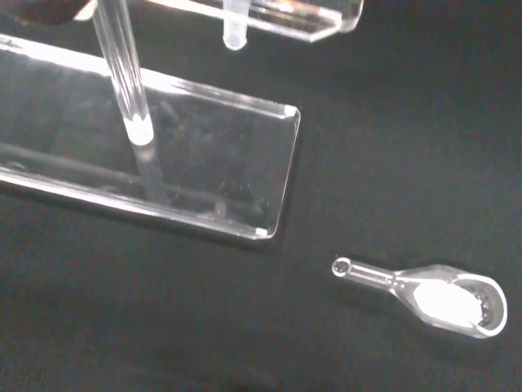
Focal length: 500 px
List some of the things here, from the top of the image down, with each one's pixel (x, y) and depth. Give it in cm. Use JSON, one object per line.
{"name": "clear acrylic rack", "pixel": [111, 131], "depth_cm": 32.8}
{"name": "clear glass spoon", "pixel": [452, 299], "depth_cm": 30.9}

